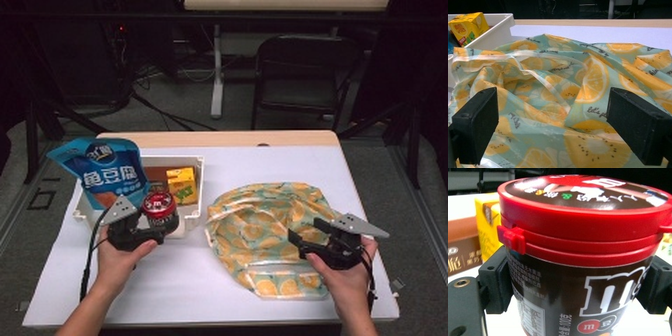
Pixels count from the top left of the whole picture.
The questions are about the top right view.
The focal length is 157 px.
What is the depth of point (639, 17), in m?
0.85
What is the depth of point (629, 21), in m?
0.41
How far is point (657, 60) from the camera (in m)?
0.14
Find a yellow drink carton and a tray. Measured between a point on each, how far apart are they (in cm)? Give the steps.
Yellow drink carton: at (467, 24), depth: about 30.1 cm
Tray: at (494, 29), depth: about 32.2 cm
Difference in the image plane: about 4.8 cm
Depth difference = 32.2 - 30.1 = 2.1 cm
Distance = sqrt(difference in the image plane^2 + depth difference^2) = sqrt(4.8^2 + 2.1^2) = 5.2 cm
